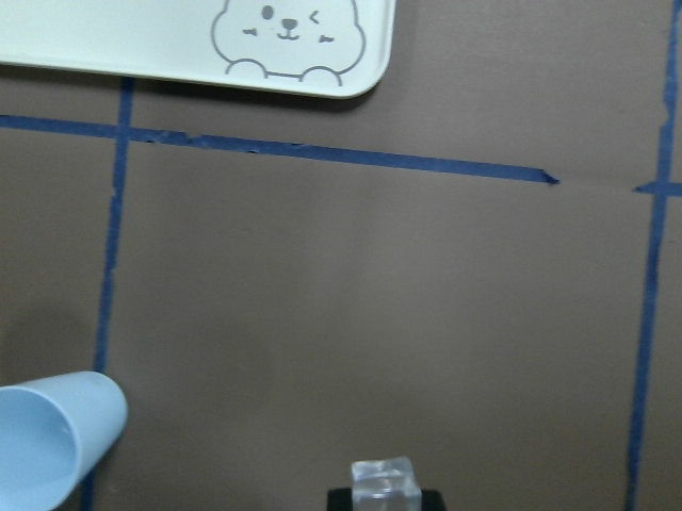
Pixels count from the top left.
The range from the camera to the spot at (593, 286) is 356 mm.
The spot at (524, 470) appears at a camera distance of 357 mm.
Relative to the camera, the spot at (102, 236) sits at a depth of 367 mm.
